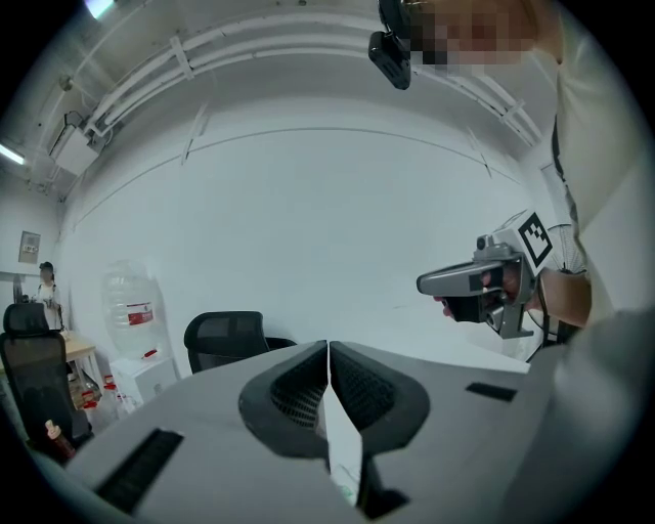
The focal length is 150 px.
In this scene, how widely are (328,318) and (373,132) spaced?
1200mm

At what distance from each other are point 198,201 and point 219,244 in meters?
0.333

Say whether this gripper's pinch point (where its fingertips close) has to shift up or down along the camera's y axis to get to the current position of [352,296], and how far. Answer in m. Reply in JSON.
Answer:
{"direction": "down", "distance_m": 0.102}

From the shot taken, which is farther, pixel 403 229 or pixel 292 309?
pixel 403 229

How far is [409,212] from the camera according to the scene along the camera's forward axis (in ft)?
2.577

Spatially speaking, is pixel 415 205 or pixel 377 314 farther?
pixel 415 205

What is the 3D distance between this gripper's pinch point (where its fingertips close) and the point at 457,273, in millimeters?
147

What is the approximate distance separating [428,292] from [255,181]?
0.909m

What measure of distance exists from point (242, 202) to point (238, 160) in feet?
1.010

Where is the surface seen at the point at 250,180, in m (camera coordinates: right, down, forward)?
(-0.425, -0.455, 0.739)

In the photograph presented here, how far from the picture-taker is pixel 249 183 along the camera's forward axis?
737mm

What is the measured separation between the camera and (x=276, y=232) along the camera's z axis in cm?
71.7

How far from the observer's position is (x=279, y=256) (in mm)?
706

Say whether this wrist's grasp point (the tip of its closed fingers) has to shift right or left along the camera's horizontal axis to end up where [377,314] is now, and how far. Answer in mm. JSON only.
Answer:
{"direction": "right", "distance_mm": 230}

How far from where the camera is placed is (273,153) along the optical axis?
2.522 feet

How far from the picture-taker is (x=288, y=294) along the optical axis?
2.259 ft

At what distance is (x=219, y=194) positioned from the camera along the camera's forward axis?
71.9 centimetres

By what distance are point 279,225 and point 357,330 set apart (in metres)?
0.624

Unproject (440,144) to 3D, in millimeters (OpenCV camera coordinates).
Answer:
(926, -971, 909)

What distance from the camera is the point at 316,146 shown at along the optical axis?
79.2cm

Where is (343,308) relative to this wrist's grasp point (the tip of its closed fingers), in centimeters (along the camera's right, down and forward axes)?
(6.5, 15.8, 58.6)

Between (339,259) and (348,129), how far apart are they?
882 mm

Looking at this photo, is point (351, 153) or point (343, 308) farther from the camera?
point (351, 153)

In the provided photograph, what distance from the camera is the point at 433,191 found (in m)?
0.824

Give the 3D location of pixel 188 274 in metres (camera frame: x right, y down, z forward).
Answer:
(-0.743, 0.063, 0.664)
